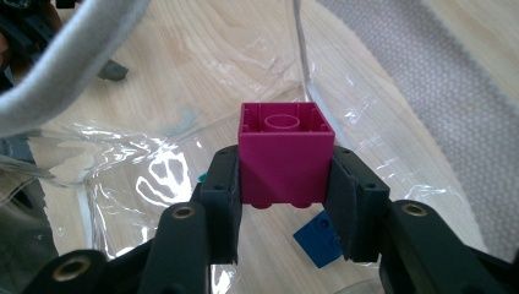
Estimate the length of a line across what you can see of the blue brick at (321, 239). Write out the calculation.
True span ~ 3.1 cm
Edges: (308, 223), (336, 258)
Apparent span = sqrt((336 - 308)**2 + (258 - 223)**2) = 45 px
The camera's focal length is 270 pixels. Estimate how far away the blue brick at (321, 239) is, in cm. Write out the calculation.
Depth = focal length * true span / apparent span = 270 * 3.1 / 45 = 18.6 cm
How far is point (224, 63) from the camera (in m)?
0.28
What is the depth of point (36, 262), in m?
0.25
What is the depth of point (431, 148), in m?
0.23
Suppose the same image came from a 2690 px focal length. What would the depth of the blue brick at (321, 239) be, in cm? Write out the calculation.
Depth = focal length * true span / apparent span = 2690 * 3.1 / 45 = 185.3 cm
